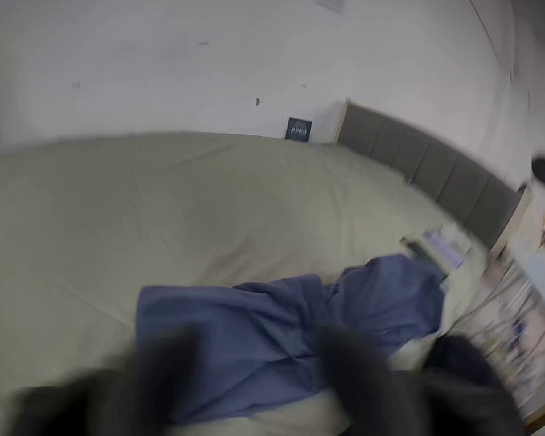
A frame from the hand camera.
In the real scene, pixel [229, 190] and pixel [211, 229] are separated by 0.134 meters, point to point.
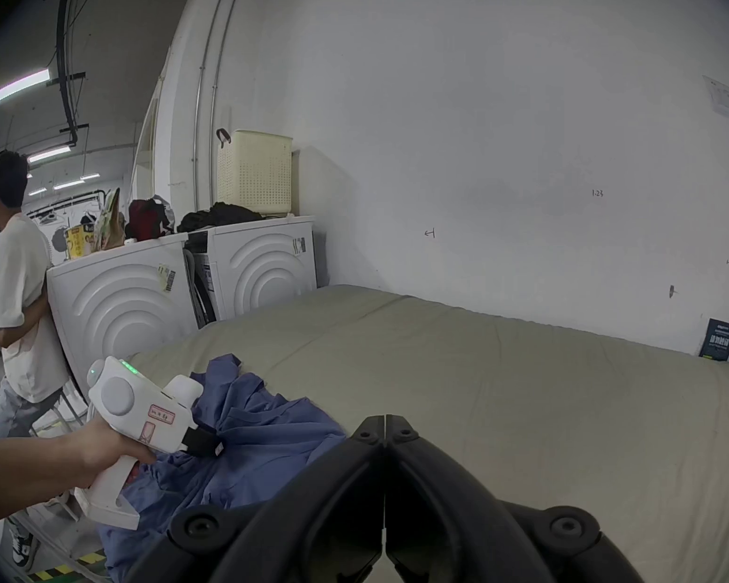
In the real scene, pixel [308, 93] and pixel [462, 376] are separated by 1.668 meters, point to point.
